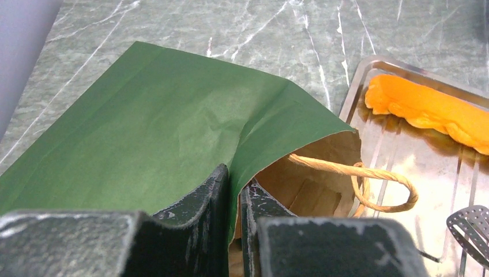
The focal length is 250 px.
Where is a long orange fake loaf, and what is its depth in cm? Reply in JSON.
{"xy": [432, 109], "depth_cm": 32.9}
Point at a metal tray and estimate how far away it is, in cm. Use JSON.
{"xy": [443, 167], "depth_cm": 33.4}
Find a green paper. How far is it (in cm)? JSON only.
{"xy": [180, 112], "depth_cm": 26.1}
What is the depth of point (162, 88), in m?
0.278
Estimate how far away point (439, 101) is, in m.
0.332
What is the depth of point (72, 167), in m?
0.235
